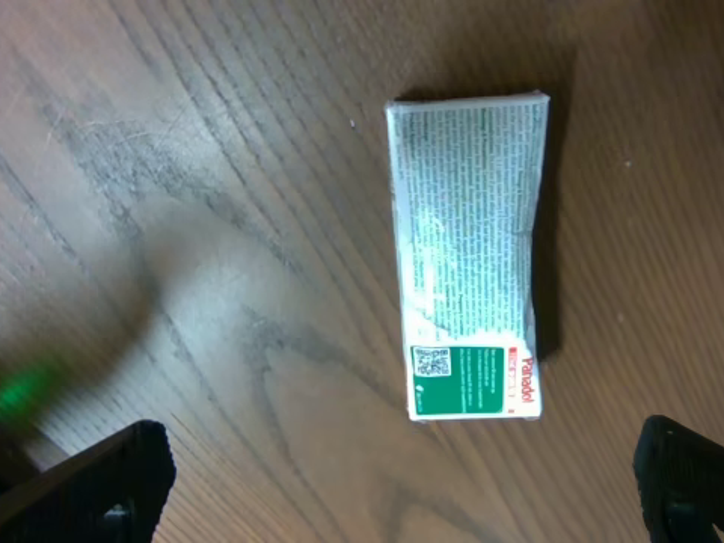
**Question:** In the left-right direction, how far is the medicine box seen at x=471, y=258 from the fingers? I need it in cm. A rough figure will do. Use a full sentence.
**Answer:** Taken left-right from the claw, the medicine box seen at x=471, y=258 is located 3 cm to the right.

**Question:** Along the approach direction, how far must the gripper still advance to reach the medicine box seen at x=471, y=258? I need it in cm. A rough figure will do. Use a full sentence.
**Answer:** Counting only the direction the gripper points, the medicine box seen at x=471, y=258 is ahead of the jaw tips by 8 cm.

